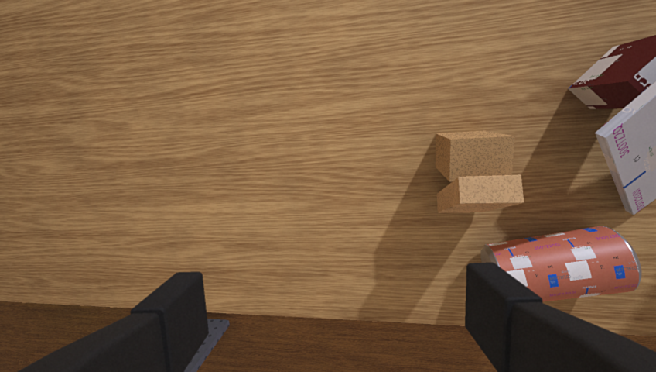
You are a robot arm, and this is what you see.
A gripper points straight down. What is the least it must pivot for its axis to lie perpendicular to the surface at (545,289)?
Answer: around 6 degrees
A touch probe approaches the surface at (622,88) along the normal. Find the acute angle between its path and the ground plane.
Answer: around 0 degrees
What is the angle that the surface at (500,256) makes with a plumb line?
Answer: around 26 degrees
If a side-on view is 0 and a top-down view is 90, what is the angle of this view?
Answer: around 73 degrees
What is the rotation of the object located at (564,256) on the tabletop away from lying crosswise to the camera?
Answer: around 16 degrees
